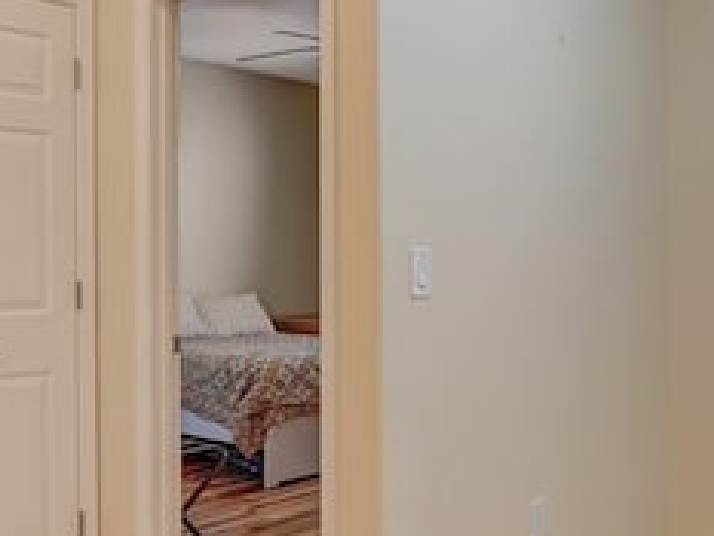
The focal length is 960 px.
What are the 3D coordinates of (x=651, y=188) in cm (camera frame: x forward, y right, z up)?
(345, 107, 29)

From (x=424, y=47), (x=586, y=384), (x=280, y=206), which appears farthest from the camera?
(x=280, y=206)

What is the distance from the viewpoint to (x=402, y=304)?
94.8 inches

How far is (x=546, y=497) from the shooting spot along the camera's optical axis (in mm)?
2919

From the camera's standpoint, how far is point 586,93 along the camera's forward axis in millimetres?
3112

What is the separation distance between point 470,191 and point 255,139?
479 centimetres

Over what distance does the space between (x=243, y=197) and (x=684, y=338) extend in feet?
13.9

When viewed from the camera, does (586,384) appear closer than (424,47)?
No

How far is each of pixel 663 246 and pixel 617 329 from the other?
46cm

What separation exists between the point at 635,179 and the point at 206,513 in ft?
8.04

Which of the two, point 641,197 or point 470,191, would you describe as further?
point 641,197

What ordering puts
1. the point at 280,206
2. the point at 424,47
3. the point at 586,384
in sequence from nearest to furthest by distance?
the point at 424,47 < the point at 586,384 < the point at 280,206

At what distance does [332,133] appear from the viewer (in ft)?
7.99

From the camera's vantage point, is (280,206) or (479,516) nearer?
(479,516)

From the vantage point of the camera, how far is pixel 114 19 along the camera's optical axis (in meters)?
3.11

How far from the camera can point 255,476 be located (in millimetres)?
5047

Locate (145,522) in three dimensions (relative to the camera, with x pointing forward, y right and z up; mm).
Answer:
(3011, -655, -789)

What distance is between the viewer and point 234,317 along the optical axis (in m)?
6.25

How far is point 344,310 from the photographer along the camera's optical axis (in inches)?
95.3

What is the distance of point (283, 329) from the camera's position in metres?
6.82

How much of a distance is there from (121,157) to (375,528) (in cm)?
146

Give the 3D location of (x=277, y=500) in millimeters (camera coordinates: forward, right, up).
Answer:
(4649, -380, -1120)

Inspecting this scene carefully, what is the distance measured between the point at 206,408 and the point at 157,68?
225 cm
